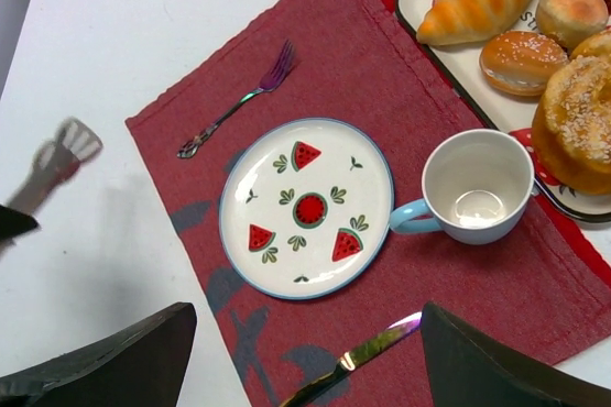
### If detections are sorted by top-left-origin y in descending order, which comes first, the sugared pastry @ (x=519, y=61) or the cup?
the cup

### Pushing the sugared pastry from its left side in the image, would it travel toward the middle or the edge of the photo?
the edge

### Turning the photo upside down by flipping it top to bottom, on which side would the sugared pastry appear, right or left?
right

